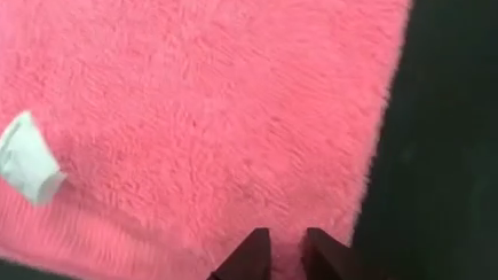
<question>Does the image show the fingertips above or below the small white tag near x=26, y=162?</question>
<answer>below</answer>
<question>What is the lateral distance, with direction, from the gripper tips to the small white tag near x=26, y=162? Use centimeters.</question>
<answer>left: 8.2 centimeters</answer>
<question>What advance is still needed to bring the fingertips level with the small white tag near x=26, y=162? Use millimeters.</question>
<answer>approximately 14 millimeters</answer>
